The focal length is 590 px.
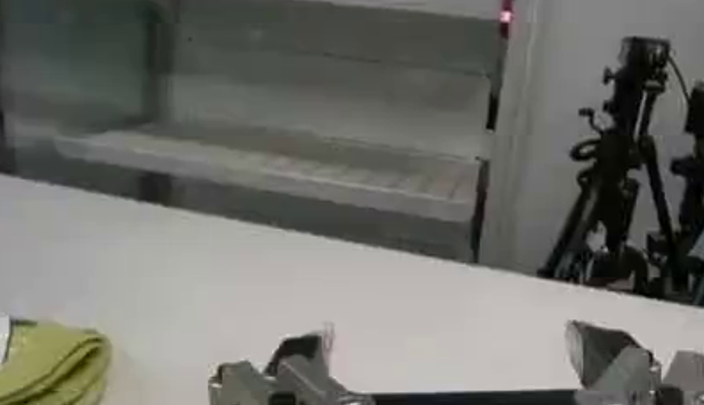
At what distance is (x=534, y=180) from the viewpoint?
1.494 metres

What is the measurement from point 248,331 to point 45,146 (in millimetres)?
1071

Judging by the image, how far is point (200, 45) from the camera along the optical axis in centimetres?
159.2

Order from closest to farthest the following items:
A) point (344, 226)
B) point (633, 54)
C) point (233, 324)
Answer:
point (233, 324), point (633, 54), point (344, 226)

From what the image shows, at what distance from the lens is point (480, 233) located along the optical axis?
3.155 feet

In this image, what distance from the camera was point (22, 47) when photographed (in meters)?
1.261

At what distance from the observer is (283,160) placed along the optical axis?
4.323 feet

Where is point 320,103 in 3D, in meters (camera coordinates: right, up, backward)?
(-0.071, 0.246, -1.511)

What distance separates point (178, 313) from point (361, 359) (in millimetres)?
155

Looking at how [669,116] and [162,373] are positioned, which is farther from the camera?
[669,116]

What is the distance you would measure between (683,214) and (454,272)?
0.712m

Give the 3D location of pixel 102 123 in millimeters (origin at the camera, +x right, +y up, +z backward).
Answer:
(-580, 185, -1496)

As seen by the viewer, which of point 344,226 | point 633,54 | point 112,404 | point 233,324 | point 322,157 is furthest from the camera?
point 344,226

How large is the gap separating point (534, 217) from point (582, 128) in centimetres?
26.2

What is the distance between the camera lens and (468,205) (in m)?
1.050

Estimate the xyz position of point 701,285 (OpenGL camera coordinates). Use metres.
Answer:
(0.666, -0.158, -1.034)

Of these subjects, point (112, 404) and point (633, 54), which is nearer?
point (112, 404)

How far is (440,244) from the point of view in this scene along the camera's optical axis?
1.450 meters

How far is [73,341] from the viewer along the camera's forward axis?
14.70 inches

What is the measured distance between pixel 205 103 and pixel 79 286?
3.797 feet

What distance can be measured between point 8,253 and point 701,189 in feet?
3.521

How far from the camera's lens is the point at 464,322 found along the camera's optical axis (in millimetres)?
488

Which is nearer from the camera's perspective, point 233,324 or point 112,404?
point 112,404
